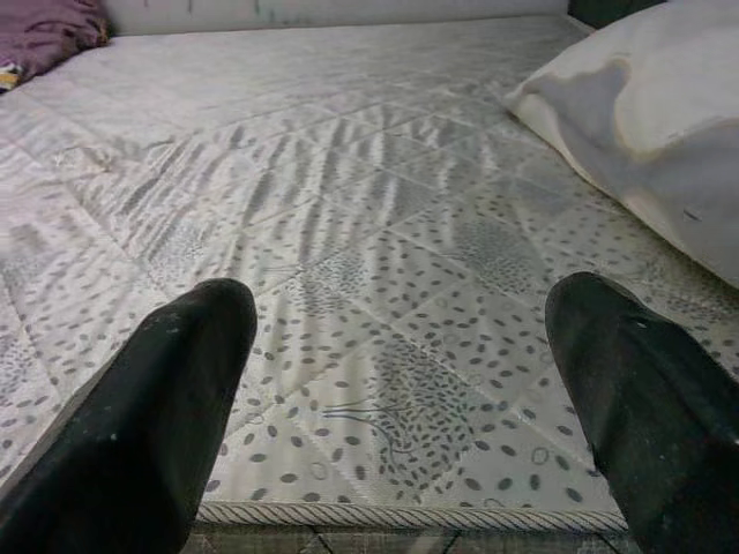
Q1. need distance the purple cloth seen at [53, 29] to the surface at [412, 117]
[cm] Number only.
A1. 98.7

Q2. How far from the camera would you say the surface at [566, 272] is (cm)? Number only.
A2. 39.6

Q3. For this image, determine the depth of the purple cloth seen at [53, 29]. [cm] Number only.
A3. 111.8

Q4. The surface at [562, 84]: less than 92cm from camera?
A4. yes

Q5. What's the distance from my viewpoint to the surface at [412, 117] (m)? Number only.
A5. 0.695

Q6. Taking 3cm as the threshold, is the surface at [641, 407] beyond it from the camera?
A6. yes

